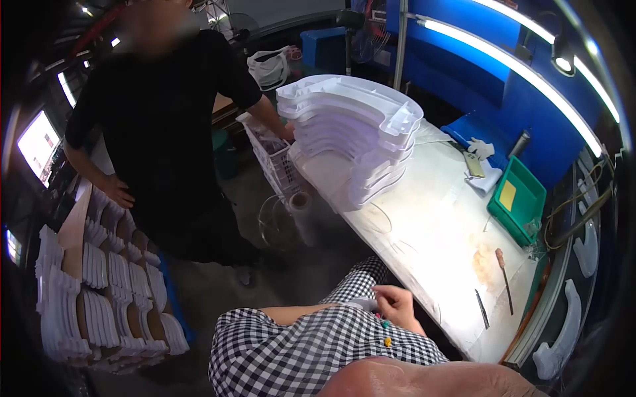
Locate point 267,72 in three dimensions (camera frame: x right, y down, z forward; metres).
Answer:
(-0.327, -0.805, 1.052)

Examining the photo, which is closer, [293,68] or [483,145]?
[483,145]

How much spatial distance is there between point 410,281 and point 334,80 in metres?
0.68

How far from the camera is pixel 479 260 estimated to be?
50.9cm

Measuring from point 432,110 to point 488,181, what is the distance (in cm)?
111.6

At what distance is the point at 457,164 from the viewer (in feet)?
2.37

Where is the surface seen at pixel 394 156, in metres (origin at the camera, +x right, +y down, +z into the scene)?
(0.170, -0.104, 0.438)

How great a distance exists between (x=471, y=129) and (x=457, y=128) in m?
0.12

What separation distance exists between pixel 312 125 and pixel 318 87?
0.464ft

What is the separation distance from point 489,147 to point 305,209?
1.03 m

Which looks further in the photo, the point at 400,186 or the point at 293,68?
the point at 293,68

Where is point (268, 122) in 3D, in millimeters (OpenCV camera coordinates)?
(-183, -283, 674)

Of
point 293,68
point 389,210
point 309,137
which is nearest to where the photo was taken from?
point 389,210

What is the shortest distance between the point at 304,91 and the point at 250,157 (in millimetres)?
1266

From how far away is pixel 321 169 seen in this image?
77.3cm

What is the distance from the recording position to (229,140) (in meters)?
1.69

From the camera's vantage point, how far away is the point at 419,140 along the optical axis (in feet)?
2.65

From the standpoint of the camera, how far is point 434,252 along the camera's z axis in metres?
0.55

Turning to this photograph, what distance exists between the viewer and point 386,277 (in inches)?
25.30

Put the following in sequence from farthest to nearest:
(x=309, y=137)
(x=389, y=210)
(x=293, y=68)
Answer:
(x=293, y=68) → (x=309, y=137) → (x=389, y=210)

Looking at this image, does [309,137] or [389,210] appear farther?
[309,137]

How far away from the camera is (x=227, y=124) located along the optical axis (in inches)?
64.92

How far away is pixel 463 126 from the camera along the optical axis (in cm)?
86.2
